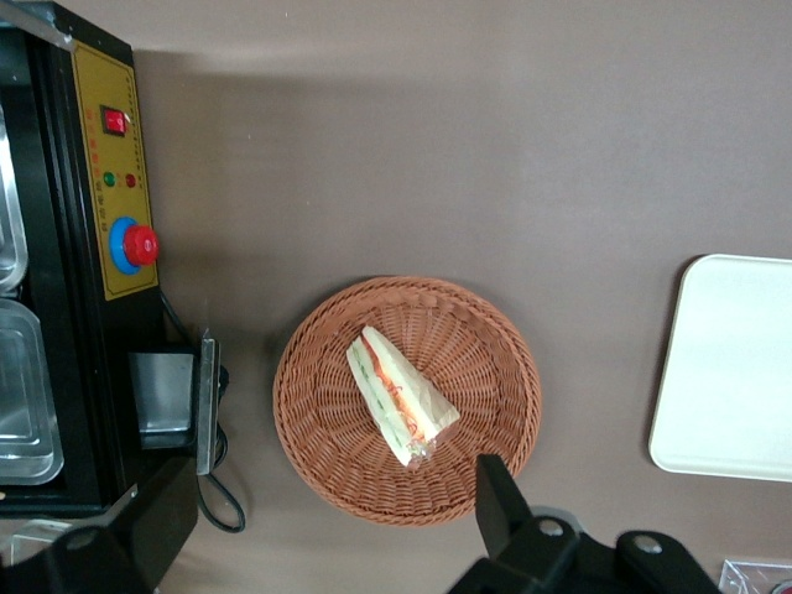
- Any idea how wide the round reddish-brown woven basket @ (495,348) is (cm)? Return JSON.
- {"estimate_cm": 28.9}
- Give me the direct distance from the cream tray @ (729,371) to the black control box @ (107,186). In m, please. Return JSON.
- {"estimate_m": 0.700}
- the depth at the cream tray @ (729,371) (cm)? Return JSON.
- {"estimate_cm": 56.0}
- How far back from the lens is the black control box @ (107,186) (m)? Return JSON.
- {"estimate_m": 0.452}
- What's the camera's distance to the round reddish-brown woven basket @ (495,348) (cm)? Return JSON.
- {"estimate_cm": 53.7}
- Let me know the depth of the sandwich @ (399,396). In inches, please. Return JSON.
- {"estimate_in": 19.0}
